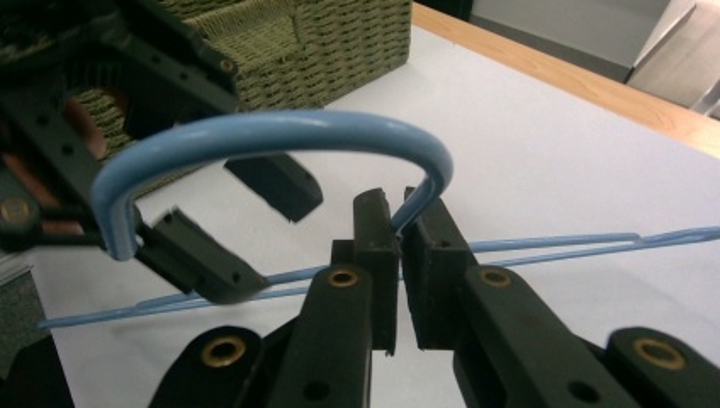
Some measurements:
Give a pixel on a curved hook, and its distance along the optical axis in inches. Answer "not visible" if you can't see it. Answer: (255, 135), 2 inches
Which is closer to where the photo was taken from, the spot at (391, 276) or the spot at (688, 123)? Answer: spot at (391, 276)
